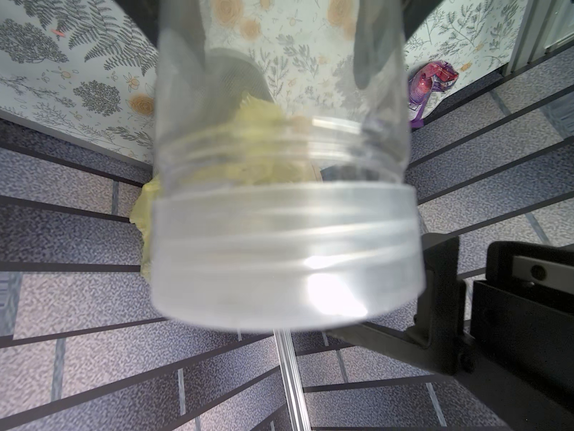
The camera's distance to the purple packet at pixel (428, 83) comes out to 18.6 inches.
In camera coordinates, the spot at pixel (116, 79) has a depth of 13.5 inches.
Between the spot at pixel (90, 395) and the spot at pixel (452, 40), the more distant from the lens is the spot at pixel (452, 40).
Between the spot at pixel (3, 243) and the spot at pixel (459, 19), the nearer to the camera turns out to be the spot at pixel (3, 243).
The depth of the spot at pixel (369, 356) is 23.4 inches.
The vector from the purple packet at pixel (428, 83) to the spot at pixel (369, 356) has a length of 22.7 inches.
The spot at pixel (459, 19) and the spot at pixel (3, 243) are 30.4 inches apart.
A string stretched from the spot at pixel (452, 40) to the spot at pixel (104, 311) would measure 29.5 inches.
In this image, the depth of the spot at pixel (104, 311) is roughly 15.7 inches.
